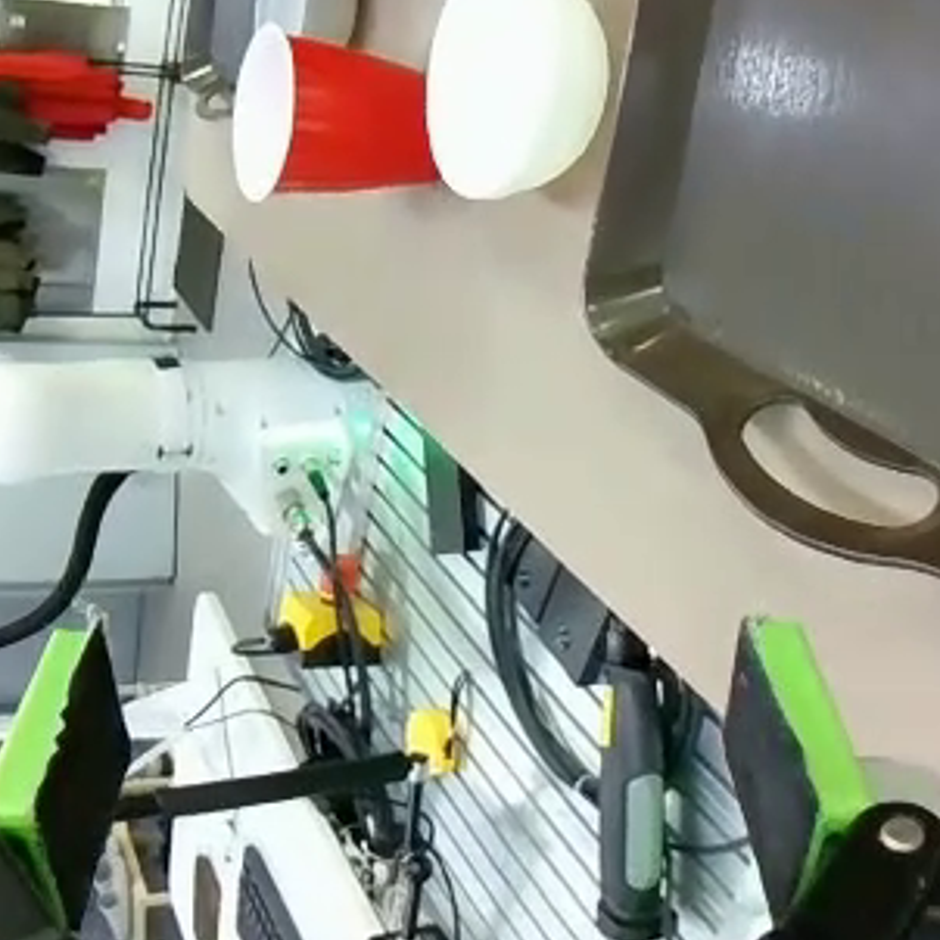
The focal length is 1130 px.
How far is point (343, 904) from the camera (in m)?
1.00
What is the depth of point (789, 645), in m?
0.12
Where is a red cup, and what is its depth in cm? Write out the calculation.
Position in the image: (325, 116)
Edge pixels: (323, 42), (338, 191)
Size in the image = sqrt((338 - 323)**2 + (191 - 42)**2) = 150 px
Actual size ~ 8.3 cm
Distance from the camera = focal length * actual size / size in the image = 1130 * 8.3 / 150 = 62.5 cm
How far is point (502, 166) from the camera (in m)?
0.48
